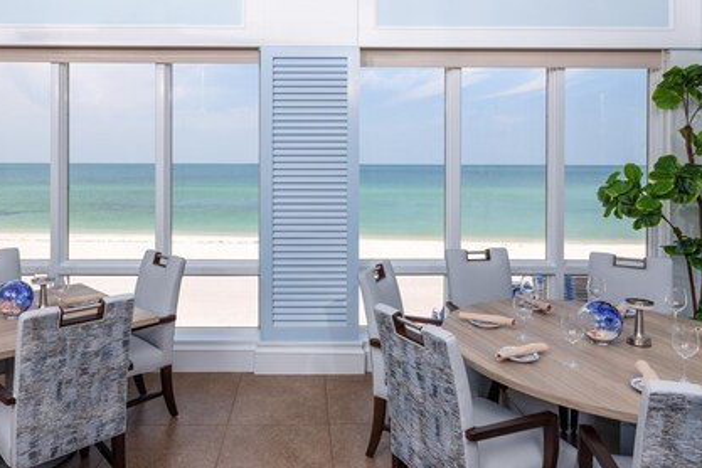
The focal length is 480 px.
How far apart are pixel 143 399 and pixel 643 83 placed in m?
4.05

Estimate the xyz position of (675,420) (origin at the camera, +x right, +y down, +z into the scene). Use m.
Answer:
(0.75, 0.43, 1.25)

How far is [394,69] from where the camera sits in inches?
139

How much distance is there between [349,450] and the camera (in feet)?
8.33

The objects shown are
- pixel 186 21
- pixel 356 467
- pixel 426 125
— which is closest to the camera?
pixel 356 467

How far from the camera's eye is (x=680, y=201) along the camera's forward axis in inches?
123

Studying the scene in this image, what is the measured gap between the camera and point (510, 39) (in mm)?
3326

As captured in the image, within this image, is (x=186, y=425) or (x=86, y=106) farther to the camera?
(x=86, y=106)

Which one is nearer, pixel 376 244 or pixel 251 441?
pixel 251 441

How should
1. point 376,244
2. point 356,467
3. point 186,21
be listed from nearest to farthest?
point 356,467, point 186,21, point 376,244

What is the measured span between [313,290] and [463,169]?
1471 millimetres

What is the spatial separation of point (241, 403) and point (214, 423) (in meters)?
0.26

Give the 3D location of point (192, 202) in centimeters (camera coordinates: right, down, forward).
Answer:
(-303, -61, 894)

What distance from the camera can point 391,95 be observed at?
13.1 ft

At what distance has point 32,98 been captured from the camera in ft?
11.4

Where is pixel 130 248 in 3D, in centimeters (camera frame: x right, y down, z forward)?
(-400, 24, 847)

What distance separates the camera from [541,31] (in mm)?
3333

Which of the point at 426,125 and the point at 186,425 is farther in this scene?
the point at 426,125

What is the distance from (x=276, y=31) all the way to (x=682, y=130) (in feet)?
8.96

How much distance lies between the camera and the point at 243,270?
3507 mm

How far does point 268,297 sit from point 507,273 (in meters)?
1.57

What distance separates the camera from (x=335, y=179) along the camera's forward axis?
10.8 feet

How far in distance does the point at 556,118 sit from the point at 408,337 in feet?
8.48
